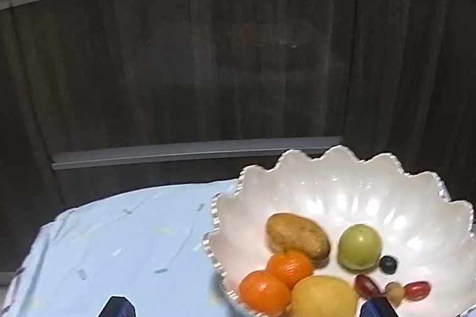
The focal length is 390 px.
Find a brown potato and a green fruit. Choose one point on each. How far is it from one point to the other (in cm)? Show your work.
Brown potato: at (289, 232), depth ≈ 39.8 cm
Green fruit: at (359, 250), depth ≈ 38.0 cm
Gap in the image plane ≈ 7.2 cm
Depth gap = 39.8 - 38.0 = 1.8 cm
Total distance = √(gap in the image plane² + depth gap²) = √(7.2² + 1.8²) = 7.4 cm
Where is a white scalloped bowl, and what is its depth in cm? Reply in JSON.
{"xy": [338, 189], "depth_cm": 46.9}
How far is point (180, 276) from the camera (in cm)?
40.4
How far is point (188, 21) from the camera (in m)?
0.578
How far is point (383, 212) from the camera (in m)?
0.451
